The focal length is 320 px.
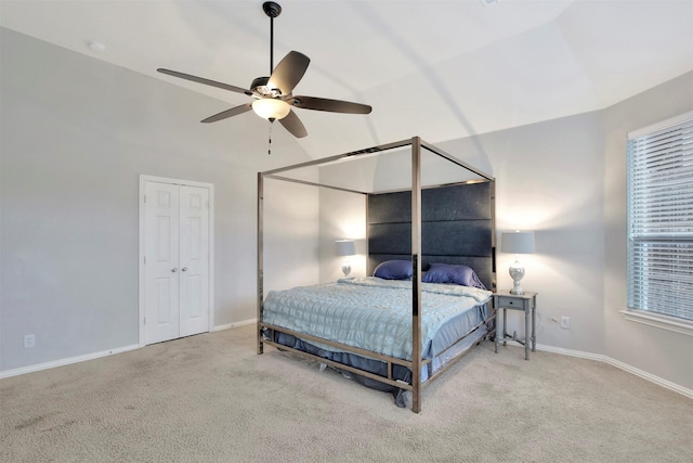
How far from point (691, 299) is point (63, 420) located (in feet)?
16.3

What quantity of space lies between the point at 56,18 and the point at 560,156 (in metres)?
5.32

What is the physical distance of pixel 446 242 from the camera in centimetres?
446

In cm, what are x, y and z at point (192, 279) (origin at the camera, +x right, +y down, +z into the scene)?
(-213, 66, 443)

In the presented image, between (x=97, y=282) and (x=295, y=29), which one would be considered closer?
(x=295, y=29)

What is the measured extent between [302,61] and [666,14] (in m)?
2.74

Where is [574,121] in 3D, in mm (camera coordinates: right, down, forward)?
(2535, -1216, 3568)

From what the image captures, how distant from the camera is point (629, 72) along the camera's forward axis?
2904 millimetres

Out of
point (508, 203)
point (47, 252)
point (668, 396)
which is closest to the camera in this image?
point (668, 396)

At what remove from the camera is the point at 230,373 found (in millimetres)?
3113

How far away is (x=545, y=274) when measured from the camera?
3.77m

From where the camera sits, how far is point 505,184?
4043mm

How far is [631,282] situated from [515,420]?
1997mm

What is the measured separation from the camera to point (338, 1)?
2680 mm

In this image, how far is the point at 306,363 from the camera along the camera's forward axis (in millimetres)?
3309

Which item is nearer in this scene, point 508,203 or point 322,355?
point 322,355

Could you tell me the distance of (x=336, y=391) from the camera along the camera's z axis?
8.94 ft

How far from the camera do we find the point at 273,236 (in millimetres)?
5402

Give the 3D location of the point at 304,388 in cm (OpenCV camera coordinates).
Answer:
(-36, 136, 278)

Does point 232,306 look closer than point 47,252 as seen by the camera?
No

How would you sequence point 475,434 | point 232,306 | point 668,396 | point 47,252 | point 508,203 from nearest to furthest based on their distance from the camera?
point 475,434 → point 668,396 → point 47,252 → point 508,203 → point 232,306

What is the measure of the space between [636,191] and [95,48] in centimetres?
569

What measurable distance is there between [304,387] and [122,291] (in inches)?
101
